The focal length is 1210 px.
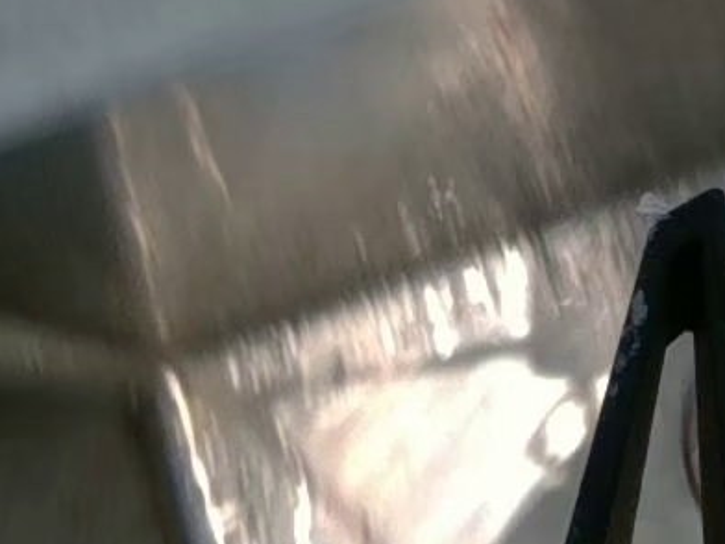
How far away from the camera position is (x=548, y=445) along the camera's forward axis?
44.4 cm

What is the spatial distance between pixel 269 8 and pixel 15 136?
6.2cm

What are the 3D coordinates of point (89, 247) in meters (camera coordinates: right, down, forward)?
(-0.070, -0.007, 0.348)

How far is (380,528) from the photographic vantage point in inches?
17.88

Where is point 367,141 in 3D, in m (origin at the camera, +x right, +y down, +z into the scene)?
(0.003, -0.035, 0.331)

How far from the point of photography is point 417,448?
0.455 meters

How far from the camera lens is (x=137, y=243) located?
1.161 feet

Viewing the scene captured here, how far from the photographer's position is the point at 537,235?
1.465 feet

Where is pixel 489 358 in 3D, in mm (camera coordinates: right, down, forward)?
(48, 32, 453)

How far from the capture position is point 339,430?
18.30 inches

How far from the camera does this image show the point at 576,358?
0.447 m

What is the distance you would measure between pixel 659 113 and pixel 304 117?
127mm

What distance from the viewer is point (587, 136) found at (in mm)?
373

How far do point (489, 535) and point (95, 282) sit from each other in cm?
16.7

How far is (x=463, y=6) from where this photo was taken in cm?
26.9
